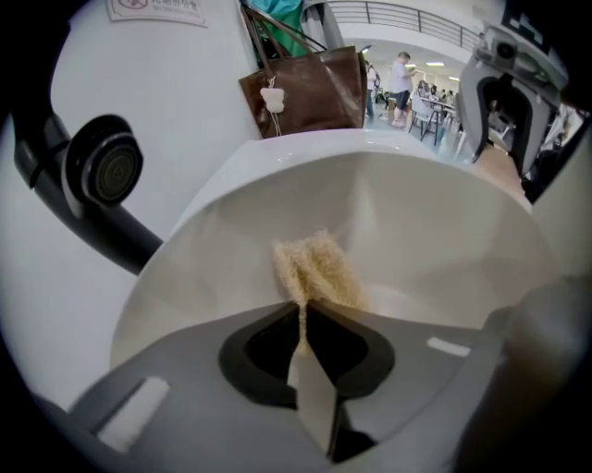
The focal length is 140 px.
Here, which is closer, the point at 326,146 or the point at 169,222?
the point at 169,222

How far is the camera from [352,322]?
0.223 feet

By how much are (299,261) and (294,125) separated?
0.43 metres

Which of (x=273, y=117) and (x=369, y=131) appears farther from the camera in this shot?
(x=273, y=117)

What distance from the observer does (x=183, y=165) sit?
0.19 metres

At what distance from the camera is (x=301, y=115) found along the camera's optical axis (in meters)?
0.33

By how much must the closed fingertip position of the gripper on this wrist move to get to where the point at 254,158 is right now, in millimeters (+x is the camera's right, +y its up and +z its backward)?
(-89, 206, -136)

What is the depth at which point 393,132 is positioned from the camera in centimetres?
23.8

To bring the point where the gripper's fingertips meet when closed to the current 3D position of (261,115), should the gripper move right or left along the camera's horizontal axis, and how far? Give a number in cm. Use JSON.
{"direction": "left", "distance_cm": 11.5}

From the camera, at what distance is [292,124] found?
35.4 cm

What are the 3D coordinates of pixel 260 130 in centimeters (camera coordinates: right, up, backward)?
(-11.9, 35.2, -39.2)

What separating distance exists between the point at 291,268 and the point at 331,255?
36mm

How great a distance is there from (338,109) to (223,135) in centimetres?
32.0

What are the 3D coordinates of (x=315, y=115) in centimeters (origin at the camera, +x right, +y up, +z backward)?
(5.7, 35.2, -33.1)

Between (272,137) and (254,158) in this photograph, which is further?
(272,137)

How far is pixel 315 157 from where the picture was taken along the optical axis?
217 millimetres

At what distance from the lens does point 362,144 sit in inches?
8.85

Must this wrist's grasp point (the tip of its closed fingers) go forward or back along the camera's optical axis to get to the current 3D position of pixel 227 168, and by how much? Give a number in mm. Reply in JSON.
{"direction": "forward", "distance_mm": 129}

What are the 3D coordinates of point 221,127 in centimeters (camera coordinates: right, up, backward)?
(-17.2, 25.0, -25.1)

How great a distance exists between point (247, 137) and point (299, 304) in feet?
1.46

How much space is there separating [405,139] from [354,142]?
12.7 centimetres

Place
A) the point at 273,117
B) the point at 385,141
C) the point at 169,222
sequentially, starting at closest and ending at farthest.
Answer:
the point at 169,222
the point at 385,141
the point at 273,117

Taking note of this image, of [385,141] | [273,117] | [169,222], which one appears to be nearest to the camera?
[169,222]

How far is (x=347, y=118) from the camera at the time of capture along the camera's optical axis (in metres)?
0.33

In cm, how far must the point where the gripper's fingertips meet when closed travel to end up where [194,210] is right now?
19.9

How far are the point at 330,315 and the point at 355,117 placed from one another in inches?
19.54

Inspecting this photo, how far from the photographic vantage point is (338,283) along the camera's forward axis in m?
0.11
